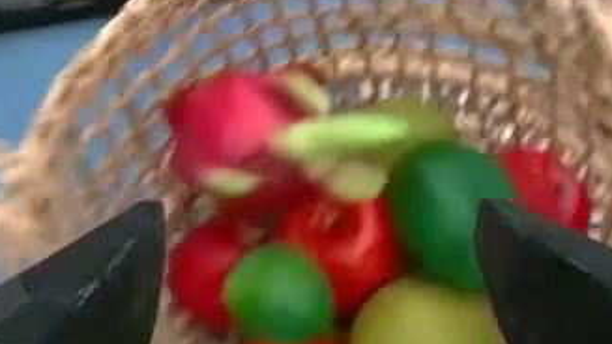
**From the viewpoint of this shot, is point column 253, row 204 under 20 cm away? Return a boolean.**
false

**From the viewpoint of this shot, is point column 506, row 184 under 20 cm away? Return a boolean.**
false

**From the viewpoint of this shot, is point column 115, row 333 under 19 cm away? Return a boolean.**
true

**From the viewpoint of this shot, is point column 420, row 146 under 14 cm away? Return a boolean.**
false

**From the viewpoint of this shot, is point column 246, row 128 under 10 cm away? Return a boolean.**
false

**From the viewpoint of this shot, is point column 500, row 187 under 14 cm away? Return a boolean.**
false

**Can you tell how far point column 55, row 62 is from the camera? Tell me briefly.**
About 51.6 cm from the camera.

